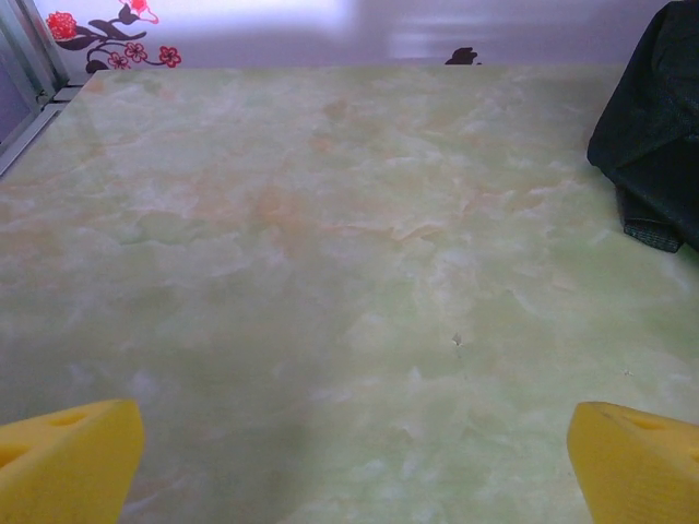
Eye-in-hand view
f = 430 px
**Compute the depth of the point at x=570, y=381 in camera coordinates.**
approx. 7.1 in

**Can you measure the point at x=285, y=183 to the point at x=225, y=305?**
approx. 3.8 in

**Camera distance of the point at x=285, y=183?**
approx. 10.7 in

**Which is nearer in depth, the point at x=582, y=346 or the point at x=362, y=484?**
the point at x=362, y=484

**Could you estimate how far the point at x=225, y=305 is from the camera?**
approx. 8.2 in

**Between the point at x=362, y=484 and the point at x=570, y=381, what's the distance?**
approx. 3.9 in

